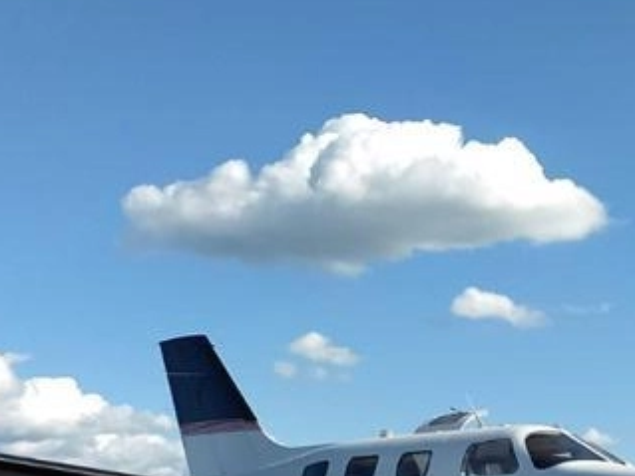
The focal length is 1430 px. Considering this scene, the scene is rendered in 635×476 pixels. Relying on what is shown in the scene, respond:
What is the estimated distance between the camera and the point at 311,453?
2056cm

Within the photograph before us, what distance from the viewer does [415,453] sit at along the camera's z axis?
18.6 metres

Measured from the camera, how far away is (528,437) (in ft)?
57.0

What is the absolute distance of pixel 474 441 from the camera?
58.7 feet

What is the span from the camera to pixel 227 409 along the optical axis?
23.5 m

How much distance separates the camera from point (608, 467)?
54.2 ft
